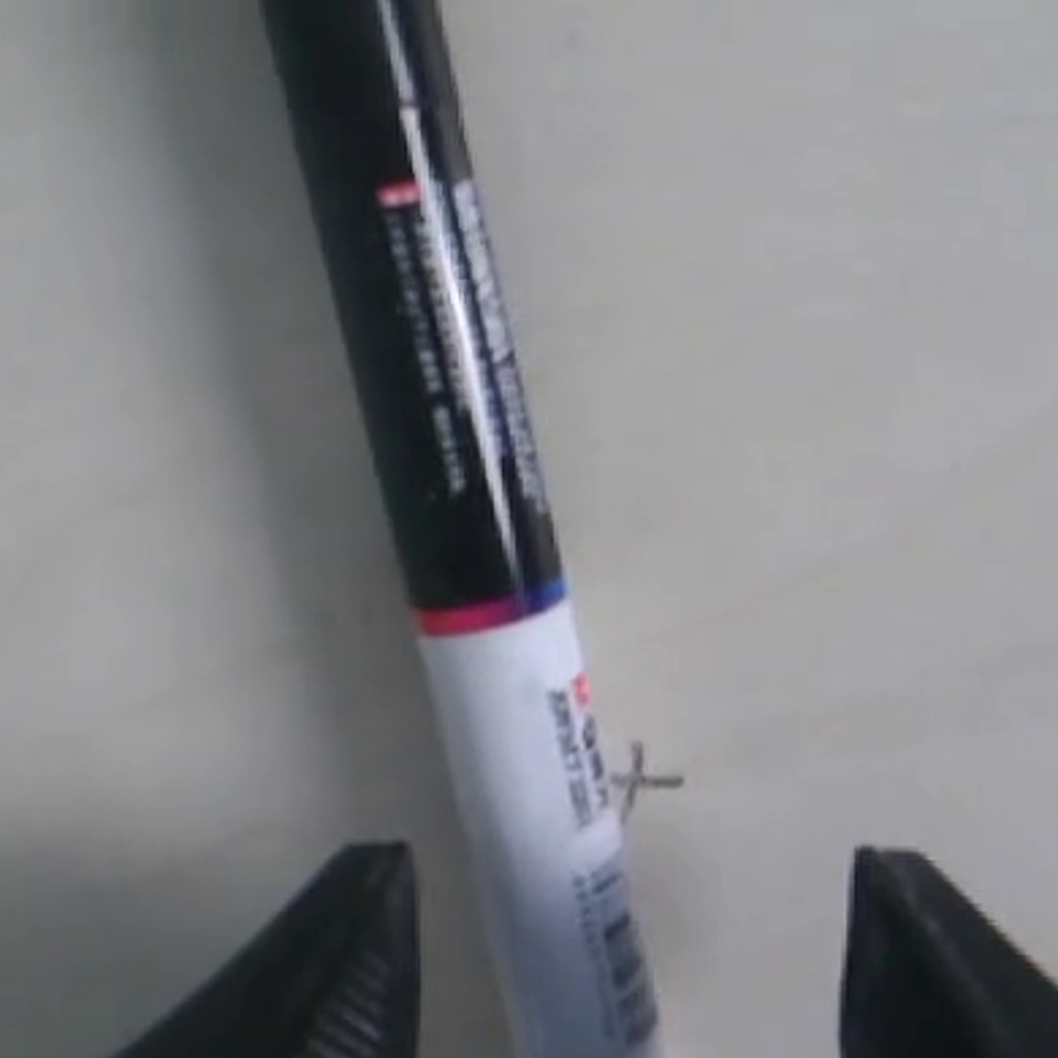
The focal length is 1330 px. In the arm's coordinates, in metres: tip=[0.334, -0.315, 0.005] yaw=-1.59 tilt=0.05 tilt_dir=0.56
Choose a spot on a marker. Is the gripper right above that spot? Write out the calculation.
Marker: at (367, 74)
Going straight down, the gripper lands at: (650, 875)
Offset right in the image ≈ -0.023 m
Offset up in the image ≈ 0.074 m
Image right, in the arm's axes = (cos(yaw), sin(yaw)) = (cos(-1.59), sin(-1.59)) = (-0.019, -1.000)
Image up, in the arm's axes = (-sin(yaw), cos(yaw)) = (1.000, -0.019)
Move = offset right × image right + offset up × image up = -0.023 × (-0.019, -1.000) + 0.074 × (1.000, -0.019) = (0.074, 0.022) m
Target = tip + move = (0.334, -0.315) + (0.074, 0.022) = (0.408, -0.293) m
Length of the move = √(0.074² + 0.022²) = 0.077 m
Lined up (within 0.02 m)? 0.077 ≥ 0.02, so no
